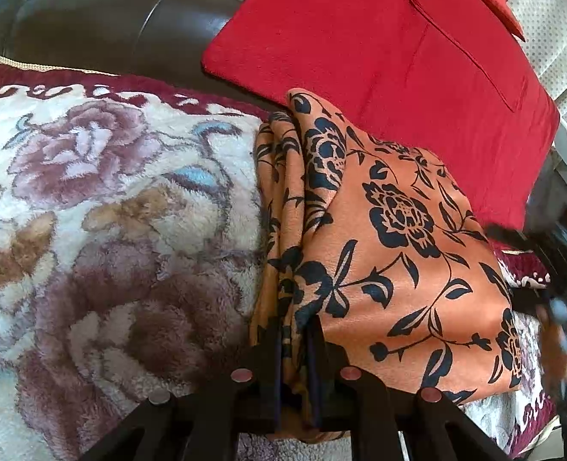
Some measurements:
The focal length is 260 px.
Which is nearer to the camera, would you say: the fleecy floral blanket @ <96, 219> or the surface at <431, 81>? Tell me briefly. The fleecy floral blanket @ <96, 219>.
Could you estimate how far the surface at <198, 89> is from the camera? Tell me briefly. Somewhere near 29.1 cm.
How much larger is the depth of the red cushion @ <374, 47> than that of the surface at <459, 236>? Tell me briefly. It's 14.2 cm farther away.
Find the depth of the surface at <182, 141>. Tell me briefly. I'd estimate 19.7 cm.
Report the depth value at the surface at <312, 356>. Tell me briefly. That's 8.3 cm.
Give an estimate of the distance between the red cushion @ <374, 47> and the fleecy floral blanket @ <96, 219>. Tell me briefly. Somewhere around 41.4 cm.
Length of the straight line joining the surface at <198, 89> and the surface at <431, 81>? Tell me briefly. They're about 37.6 cm apart.
